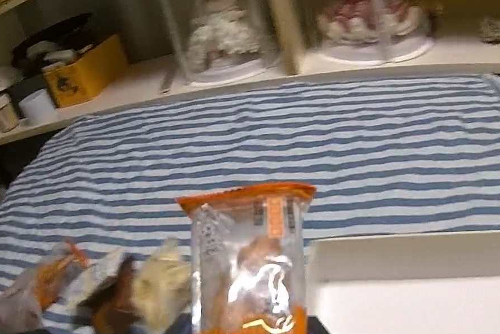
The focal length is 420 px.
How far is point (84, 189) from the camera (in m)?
0.538
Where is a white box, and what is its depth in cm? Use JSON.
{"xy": [476, 297], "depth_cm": 31.3}
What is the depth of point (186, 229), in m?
0.450
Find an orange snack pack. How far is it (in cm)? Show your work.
Position in the image: (250, 308)
Edge pixels: (194, 312), (306, 311)
Size in pixels = √((306 - 194)² + (312 - 311)²) = 112 px
Real size ≈ 3.3 cm
Distance = focal length × real size / size in pixels = 420 × 3.3 / 112 = 12.4 cm
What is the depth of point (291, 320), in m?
0.118
